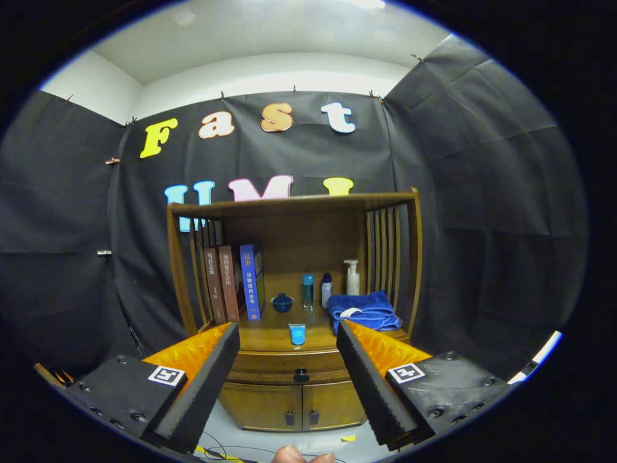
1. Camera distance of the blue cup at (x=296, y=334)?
About 0.468 meters
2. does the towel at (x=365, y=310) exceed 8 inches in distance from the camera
Yes
